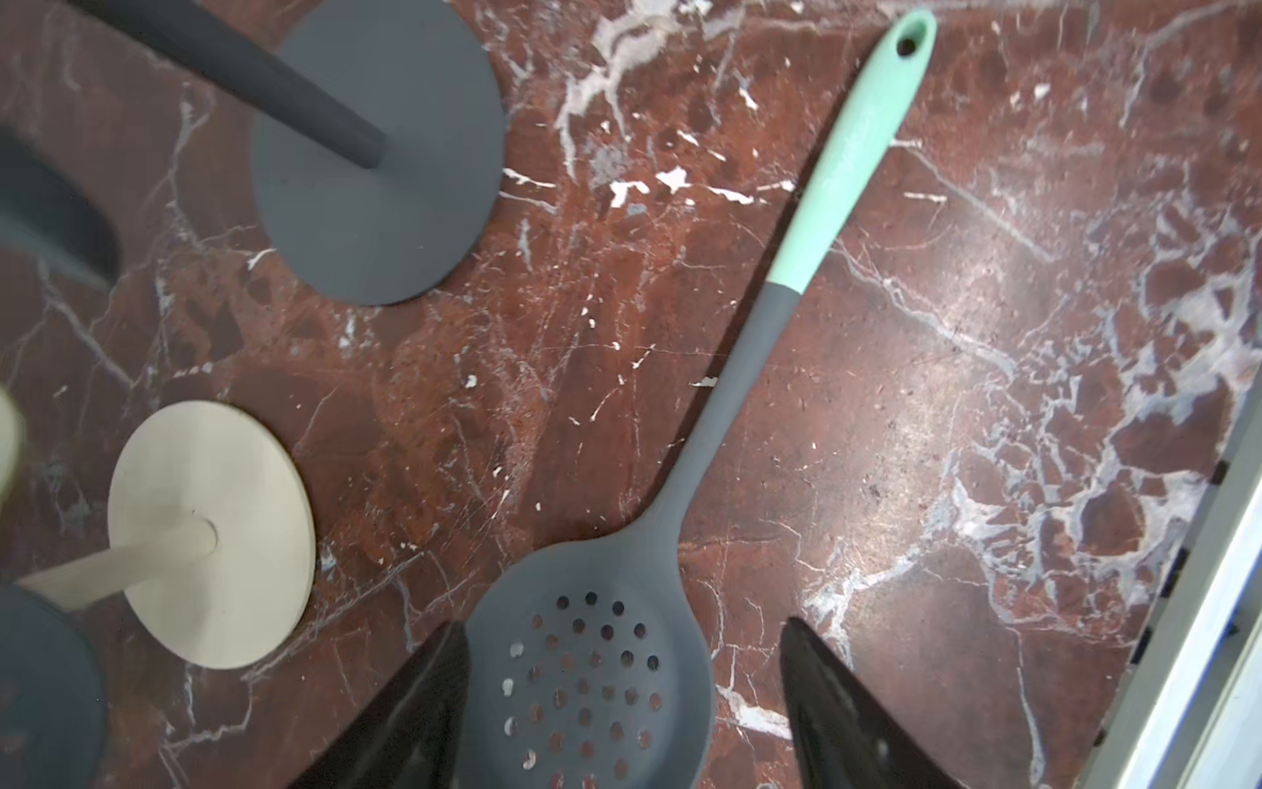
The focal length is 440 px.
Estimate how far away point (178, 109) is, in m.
0.238
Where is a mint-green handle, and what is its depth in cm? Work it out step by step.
Location: (891, 75)
Endpoints: (829, 136), (879, 162)
Size in pixels = √((879 − 829)² + (162 − 136)²) = 56 px
Physical size ≈ 2.1 cm
Distance from the camera = focal length × physical size ÷ size in pixels = 440 × 2.1 ÷ 56 = 16.5 cm
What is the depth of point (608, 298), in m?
0.199
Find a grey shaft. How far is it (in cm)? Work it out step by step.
Location: (777, 300)
Endpoints: (661, 529), (783, 286)
Size in pixels = √((783 − 661)² + (529 − 286)²) = 272 px
Physical size ≈ 10.6 cm
Distance from the camera = focal length × physical size ÷ size in pixels = 440 × 10.6 ÷ 272 = 17.1 cm
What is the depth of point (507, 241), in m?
0.206
